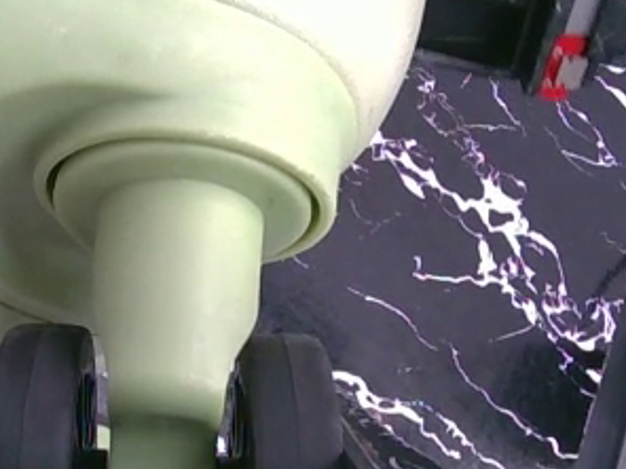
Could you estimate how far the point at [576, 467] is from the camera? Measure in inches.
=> The point at [576, 467] sits about 16.8 in away.
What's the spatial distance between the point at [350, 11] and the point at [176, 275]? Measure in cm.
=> Roughly 4.7 cm in a straight line.
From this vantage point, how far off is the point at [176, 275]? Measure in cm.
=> The point at [176, 275] sits about 11.2 cm away.
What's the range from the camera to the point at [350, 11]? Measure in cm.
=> I'd estimate 12.4 cm.
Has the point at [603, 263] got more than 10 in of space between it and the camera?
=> Yes.
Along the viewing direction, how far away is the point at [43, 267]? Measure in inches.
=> Estimated at 5.4 in.
